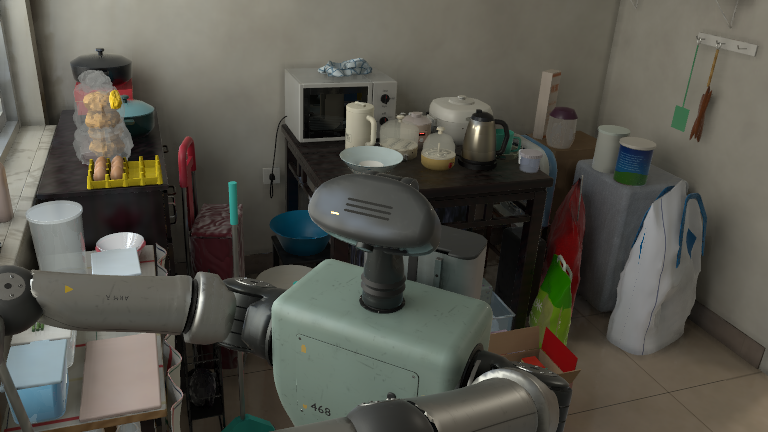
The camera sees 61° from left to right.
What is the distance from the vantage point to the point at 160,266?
207.5 cm

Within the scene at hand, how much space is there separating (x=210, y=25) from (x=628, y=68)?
2.206 meters

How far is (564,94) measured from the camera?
12.217 ft

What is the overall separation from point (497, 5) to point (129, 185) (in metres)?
2.113

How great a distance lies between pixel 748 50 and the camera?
2858 millimetres

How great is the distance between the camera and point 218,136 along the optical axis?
10.355ft

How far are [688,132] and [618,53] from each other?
67.5 cm

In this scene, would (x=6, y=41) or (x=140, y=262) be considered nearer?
(x=140, y=262)

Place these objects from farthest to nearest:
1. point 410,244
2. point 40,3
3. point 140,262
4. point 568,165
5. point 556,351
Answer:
point 568,165
point 40,3
point 556,351
point 140,262
point 410,244

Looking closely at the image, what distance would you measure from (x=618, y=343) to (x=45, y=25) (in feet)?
9.416

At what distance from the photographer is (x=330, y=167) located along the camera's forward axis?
8.864 feet

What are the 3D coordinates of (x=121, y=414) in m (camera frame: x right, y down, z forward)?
(-0.578, 0.437, 1.450)

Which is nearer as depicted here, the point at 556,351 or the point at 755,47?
the point at 556,351

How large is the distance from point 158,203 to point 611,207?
2079 millimetres

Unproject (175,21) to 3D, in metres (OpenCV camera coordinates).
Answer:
(-0.914, -0.852, 2.886)

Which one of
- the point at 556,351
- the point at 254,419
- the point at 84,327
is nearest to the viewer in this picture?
the point at 84,327

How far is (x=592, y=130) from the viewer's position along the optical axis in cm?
389.3

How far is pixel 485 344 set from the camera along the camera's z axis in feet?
3.268

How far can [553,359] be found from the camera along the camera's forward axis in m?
2.503

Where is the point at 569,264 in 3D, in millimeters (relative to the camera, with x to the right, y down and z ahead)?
(868, 227, 3080)

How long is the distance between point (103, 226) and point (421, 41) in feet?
6.037

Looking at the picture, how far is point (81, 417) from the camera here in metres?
1.426

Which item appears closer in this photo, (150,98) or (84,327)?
(84,327)
